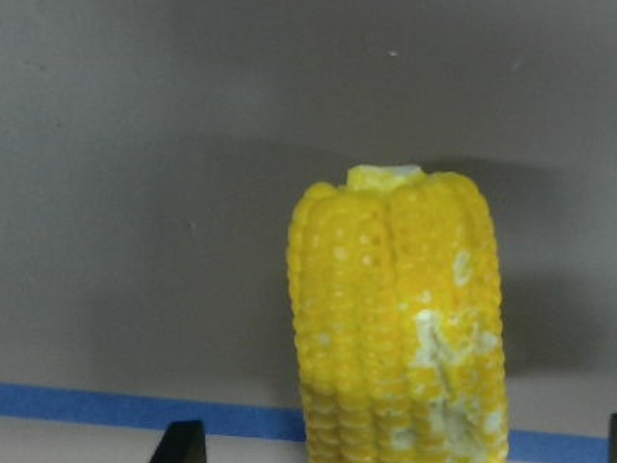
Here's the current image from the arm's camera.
In the real scene, the spot at pixel (472, 130) and the spot at pixel (40, 391) are separated by 14.4 cm, point to point.
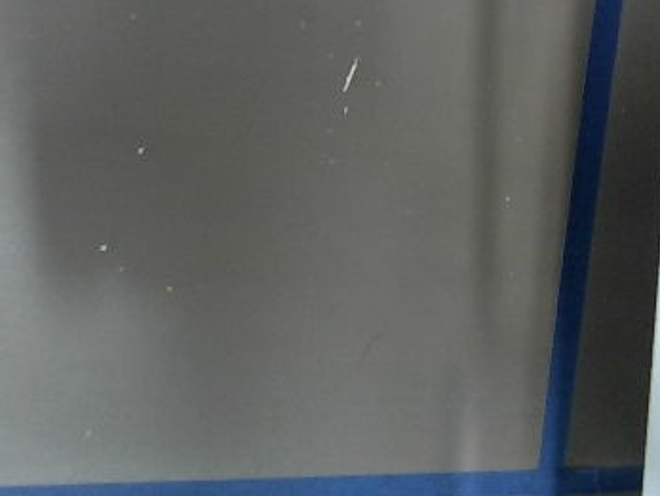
In the real scene, the spot at pixel (189, 303) and the spot at pixel (419, 379) are separated by 8.1 cm, point to point.
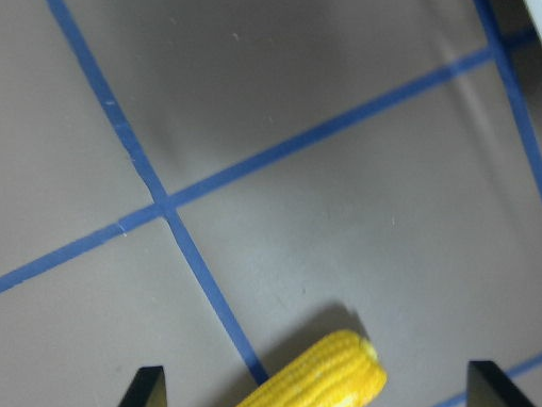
In the real scene, the spot at pixel (403, 60) and the spot at pixel (481, 358) are separated by 23.1 cm, point to point.
